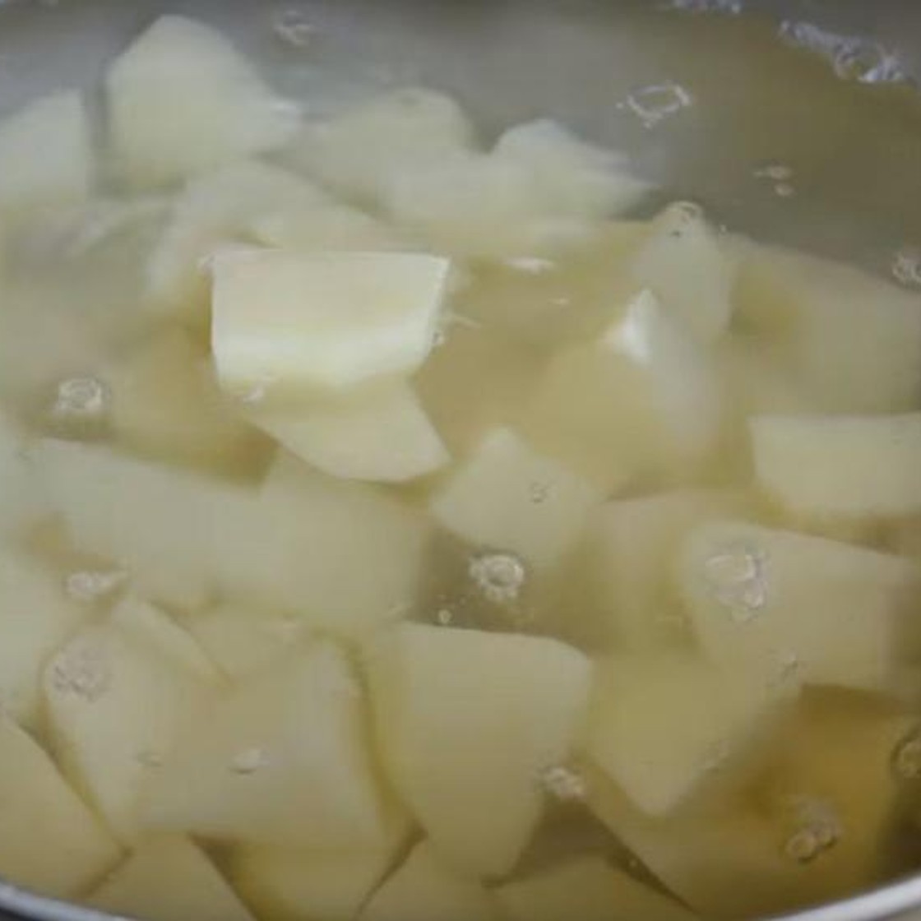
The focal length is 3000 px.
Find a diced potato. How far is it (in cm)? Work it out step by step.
Pixel: (279, 764)
Edges: (146, 803), (364, 740)
Span in the image = sqrt((364 - 146)^2 + (803 - 740)^2) = 227 px
Actual span: about 3.1 cm
Distance from the camera = focal length * actual span / span in the image = 3000 * 3.1 / 227 = 41.0 cm
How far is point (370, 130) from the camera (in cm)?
52.3
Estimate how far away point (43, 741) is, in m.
0.420
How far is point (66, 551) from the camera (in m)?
0.445
